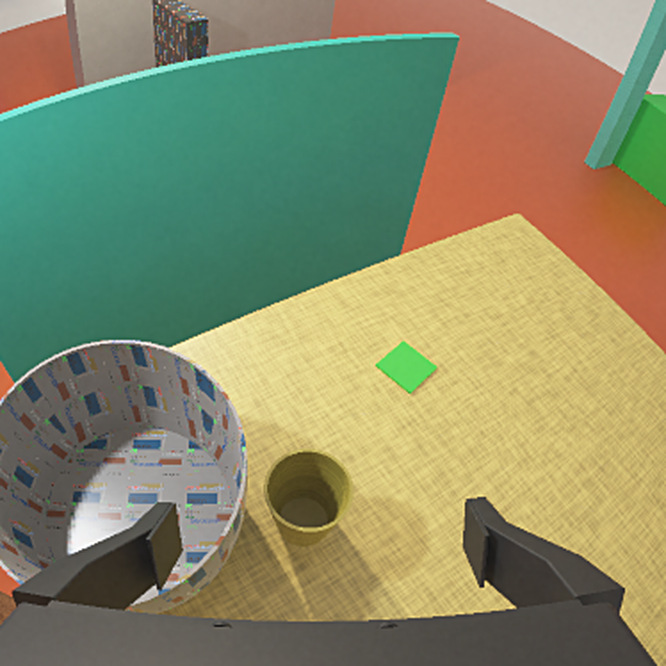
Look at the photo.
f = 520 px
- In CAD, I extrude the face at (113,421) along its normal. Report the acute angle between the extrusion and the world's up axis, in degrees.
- 75°
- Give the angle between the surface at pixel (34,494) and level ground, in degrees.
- 77°
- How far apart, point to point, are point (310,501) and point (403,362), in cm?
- 20.9 cm
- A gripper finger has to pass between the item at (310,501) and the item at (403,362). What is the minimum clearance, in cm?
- 16.8 cm
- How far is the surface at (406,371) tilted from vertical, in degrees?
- 90°
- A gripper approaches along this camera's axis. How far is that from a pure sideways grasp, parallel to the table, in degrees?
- 51°
